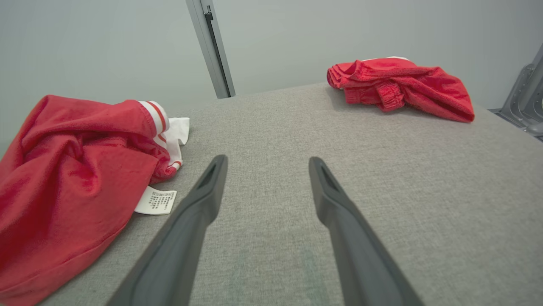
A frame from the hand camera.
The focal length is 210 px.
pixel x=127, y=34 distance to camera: 556 millimeters
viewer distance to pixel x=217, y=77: 645 millimeters
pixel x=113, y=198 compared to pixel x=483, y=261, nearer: pixel x=483, y=261
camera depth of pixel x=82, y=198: 145 millimeters
